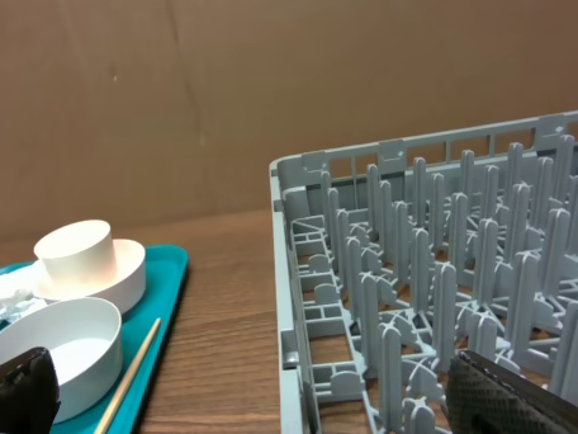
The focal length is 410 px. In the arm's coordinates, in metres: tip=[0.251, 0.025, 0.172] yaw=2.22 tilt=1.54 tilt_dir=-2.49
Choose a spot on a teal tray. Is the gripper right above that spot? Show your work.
Teal tray: pixel (167, 259)
Going straight down, the gripper lands: below the image
Gap right in the image ≈ -0.140 m
Gap up in the image ≈ 0.378 m
Image right, in the arm's axes = (cos(yaw), sin(yaw)) = (cos(2.22), sin(2.22)) = (-0.605, 0.797)
Image up, in the arm's axes = (-sin(yaw), cos(yaw)) = (-0.797, -0.605)
Move = gap right * image right + gap up * image up = -0.140 * (-0.605, 0.797) + 0.378 * (-0.797, -0.605) = (-0.217, -0.340) m
Goal = tip + move = (0.251, 0.025) + (-0.217, -0.340) = (0.034, -0.315) m
Length of the move = sqrt((-0.217)^2 + (-0.340)^2) = 0.403 m
Lined up (within 0.02 m)? 0.403 >= 0.02, so no
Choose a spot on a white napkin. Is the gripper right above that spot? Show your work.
White napkin: pixel (1, 301)
Going straight down, the gripper lands: below the image
Gap right in the image ≈ -0.302 m
Gap up in the image ≈ 0.287 m
Image right, in the arm's axes = (cos(yaw), sin(yaw)) = (cos(2.22), sin(2.22)) = (-0.605, 0.797)
Image up, in the arm's axes = (-sin(yaw), cos(yaw)) = (-0.797, -0.605)
Move = gap right * image right + gap up * image up = -0.302 * (-0.605, 0.797) + 0.287 * (-0.797, -0.605) = (-0.046, -0.414) m
Goal = tip + move = (0.251, 0.025) + (-0.046, -0.414) = (0.205, -0.389) m
Length of the move = sqrt((-0.046)^2 + (-0.414)^2) = 0.417 m
Lined up (within 0.02 m)? 0.417 >= 0.02, so no
